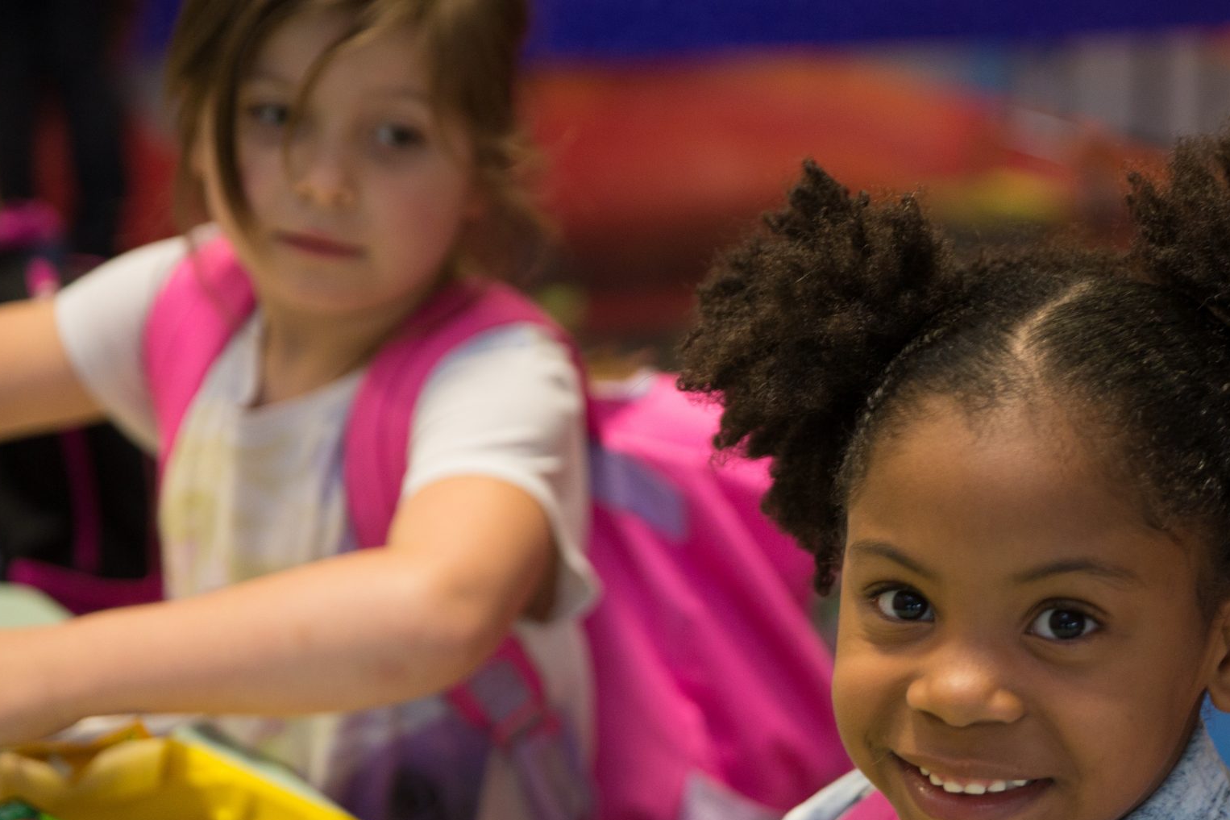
Could you tell me whether the white t-shirt at pixel 301,521 would fit into a gap 0.2 m wide?
=> No.
Camera distance of the backpack strap at pixel 372,522?
=> 1.31 m.
